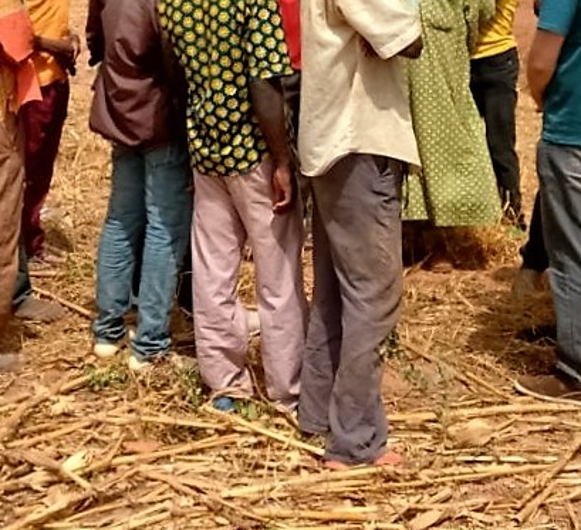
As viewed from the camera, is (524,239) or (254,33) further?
(524,239)

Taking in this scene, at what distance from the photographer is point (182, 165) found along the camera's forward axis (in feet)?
15.3

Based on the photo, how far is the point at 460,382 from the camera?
15.9ft

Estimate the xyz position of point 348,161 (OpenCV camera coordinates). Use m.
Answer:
(0.19, -0.34, 3.84)

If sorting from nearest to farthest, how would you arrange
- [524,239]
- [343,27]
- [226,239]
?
[343,27]
[226,239]
[524,239]

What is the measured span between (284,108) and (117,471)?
1361 mm

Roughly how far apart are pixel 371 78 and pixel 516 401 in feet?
5.00

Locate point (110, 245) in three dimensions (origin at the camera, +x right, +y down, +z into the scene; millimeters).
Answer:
(-744, -86, 4885)

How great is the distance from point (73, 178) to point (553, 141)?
4323 millimetres

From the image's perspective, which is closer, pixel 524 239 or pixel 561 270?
pixel 561 270

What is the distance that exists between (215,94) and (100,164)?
14.4 ft

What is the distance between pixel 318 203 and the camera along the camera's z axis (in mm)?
3944

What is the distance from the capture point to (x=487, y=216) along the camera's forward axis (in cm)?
616

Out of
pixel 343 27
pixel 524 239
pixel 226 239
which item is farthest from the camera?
pixel 524 239

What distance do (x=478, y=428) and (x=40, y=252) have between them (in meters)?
2.87

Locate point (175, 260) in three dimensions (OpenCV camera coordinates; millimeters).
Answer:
(-460, -21, 4739)

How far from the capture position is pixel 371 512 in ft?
12.3

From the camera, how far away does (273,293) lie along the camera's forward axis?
4.36 m

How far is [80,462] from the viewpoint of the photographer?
411cm

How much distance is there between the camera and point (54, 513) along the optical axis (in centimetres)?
383

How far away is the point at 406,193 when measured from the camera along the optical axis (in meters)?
6.15

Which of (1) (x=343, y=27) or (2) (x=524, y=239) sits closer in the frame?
(1) (x=343, y=27)

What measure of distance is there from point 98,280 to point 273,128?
1.24m
